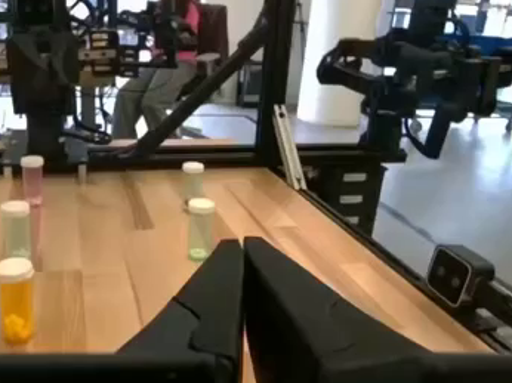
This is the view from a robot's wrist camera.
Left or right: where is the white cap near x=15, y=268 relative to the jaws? left
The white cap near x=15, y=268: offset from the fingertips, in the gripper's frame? 14.3 centimeters left / 12.7 centimeters down / 20.9 centimeters forward
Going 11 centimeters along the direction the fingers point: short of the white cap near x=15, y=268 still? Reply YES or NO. YES
